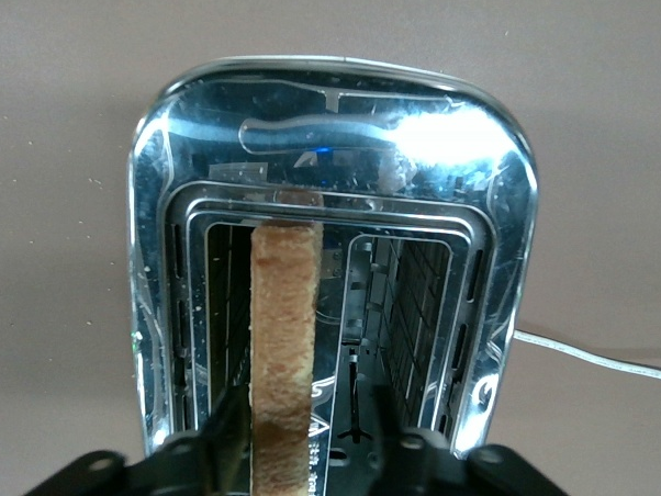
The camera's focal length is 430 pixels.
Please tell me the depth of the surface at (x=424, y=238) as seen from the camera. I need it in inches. 6.0
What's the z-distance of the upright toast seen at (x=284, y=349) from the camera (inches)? 5.0
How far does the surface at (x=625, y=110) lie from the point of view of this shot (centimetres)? 30.4
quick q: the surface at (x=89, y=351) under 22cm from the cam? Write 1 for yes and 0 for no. 0
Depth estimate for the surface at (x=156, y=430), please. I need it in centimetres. 18.7
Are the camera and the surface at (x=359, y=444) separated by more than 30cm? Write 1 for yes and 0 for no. 0
